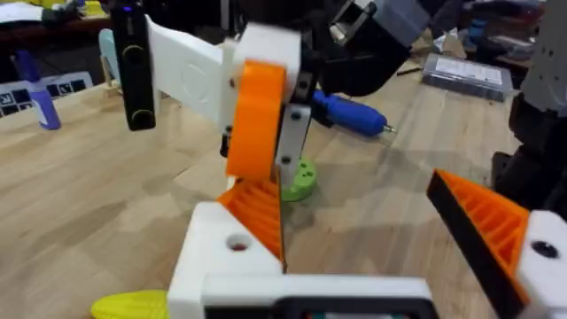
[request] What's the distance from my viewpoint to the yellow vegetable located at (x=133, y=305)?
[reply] roughly 25.9 cm
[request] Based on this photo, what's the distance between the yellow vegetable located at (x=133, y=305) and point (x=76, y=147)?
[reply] roughly 30.2 cm
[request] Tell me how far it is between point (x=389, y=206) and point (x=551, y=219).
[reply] roughly 29.9 cm
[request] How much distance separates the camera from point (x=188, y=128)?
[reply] roughly 53.1 cm
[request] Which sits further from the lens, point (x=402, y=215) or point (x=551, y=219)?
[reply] point (x=402, y=215)
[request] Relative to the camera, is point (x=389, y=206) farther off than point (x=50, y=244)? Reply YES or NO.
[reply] YES
